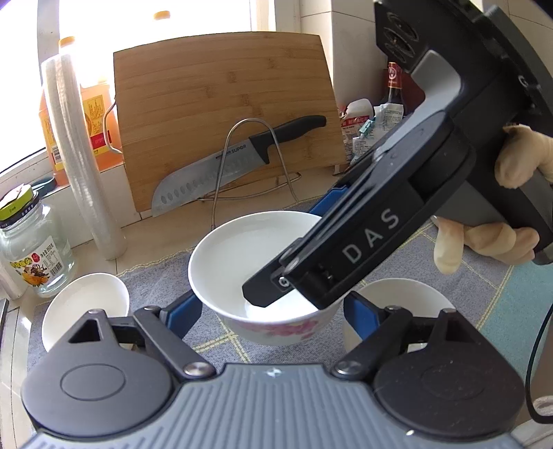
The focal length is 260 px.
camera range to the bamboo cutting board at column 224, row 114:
343 millimeters
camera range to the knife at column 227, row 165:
355 millimeters
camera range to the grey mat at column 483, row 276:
263 millimeters
